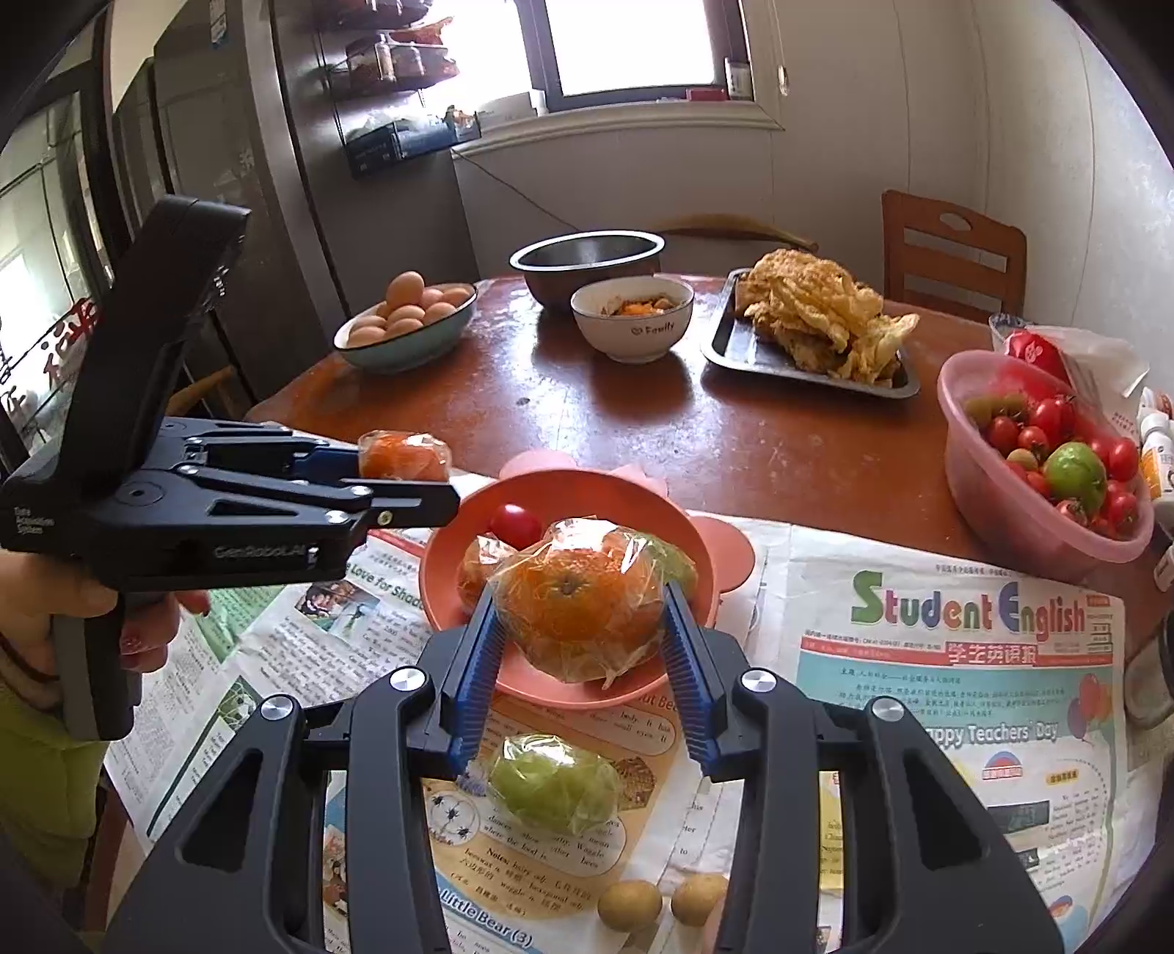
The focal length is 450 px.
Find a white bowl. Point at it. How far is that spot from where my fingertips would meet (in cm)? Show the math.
Where the fingertips would meet: at (585, 608), depth ≈ 12.9 cm
White bowl: at (625, 339), depth ≈ 37.2 cm
Ahead = object depth − fingertip depth = 37.2 − 12.9 = 24.3 cm
Right of the fingertips ≈ 3.6 cm
Down from the fingertips ≈ -16.0 cm
Total distance = √(ahead² + right² + down²) = √(24.3² + 3.6² + (-16.0)²) = 29.3 cm
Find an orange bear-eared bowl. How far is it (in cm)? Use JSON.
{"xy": [552, 494], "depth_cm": 26.9}
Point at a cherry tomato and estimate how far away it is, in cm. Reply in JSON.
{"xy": [511, 525], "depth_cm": 24.4}
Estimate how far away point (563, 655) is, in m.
0.100
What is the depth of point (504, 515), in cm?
24.6
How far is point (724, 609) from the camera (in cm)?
21.4
